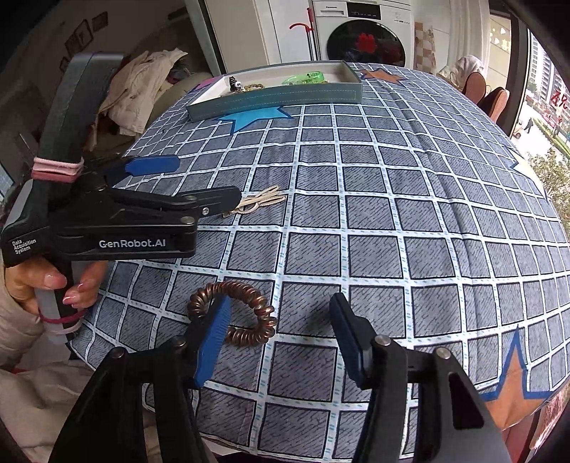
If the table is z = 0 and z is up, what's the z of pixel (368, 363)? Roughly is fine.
About 5 centimetres.
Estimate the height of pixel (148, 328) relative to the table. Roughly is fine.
About 0 centimetres.
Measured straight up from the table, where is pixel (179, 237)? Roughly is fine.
About 6 centimetres.
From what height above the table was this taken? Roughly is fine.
About 13 centimetres.
